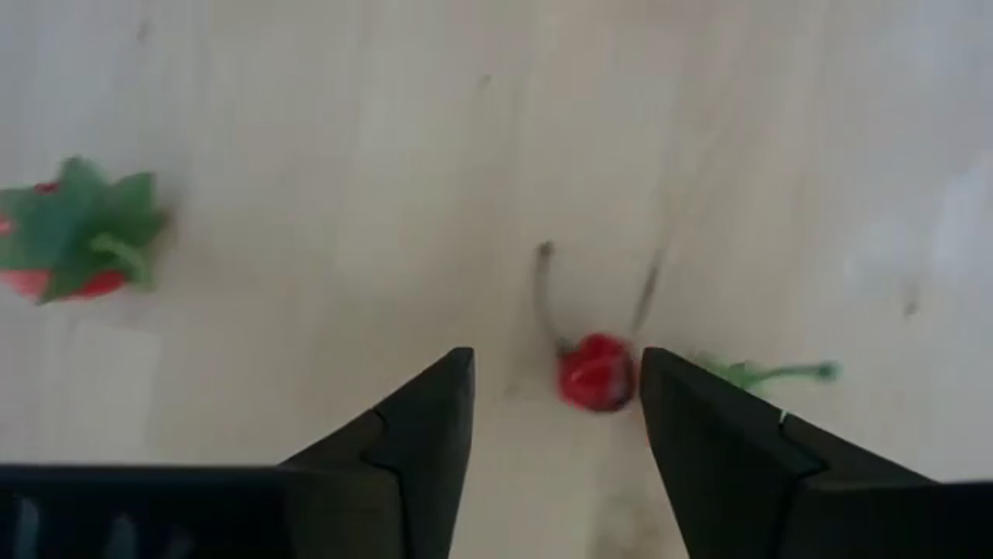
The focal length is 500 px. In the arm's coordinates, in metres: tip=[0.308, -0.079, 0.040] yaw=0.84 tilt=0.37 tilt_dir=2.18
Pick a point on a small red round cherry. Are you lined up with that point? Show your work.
Small red round cherry: at (598, 373)
Where the gripper would land: (518, 345)
Error right in the picture ≈ 0.022 m
Error up in the picture ≈ -0.007 m
Picture right, in the arm's axes = (cos(yaw), sin(yaw)) = (cos(0.84), sin(0.84)) = (0.667, 0.745)
Picture up, in the arm's axes = (-sin(yaw), cos(yaw)) = (-0.745, 0.667)
Move = error right · picture right + error up · picture up = 0.022 · (0.667, 0.745) + (-0.007) · (-0.745, 0.667) = (0.020, 0.012) m
Target = tip + move = (0.308, -0.079) + (0.020, 0.012) = (0.328, -0.067) m
Length of the move = √(0.020² + 0.012²) = 0.023 m
Lined up (within 0.02 m)? 0.023 ≥ 0.02, so no
